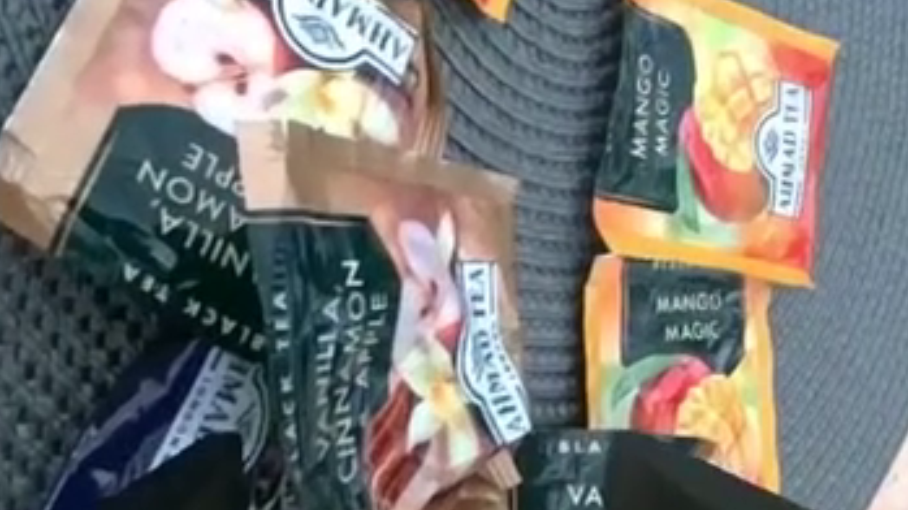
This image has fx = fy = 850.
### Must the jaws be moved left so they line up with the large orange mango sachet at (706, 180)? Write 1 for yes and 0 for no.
0

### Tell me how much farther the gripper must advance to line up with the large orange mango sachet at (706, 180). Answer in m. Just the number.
0.096

